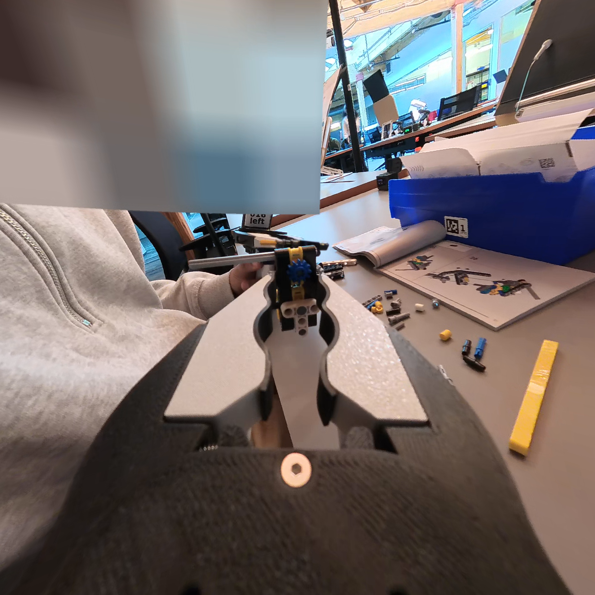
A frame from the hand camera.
Of the blue bin at (483, 218) and the blue gear at (299, 271), the more remote from the camera is the blue bin.
The distance from the camera to point (564, 67) is 14 inches.
The estimated depth of point (325, 325) from the camera is 4 inches.
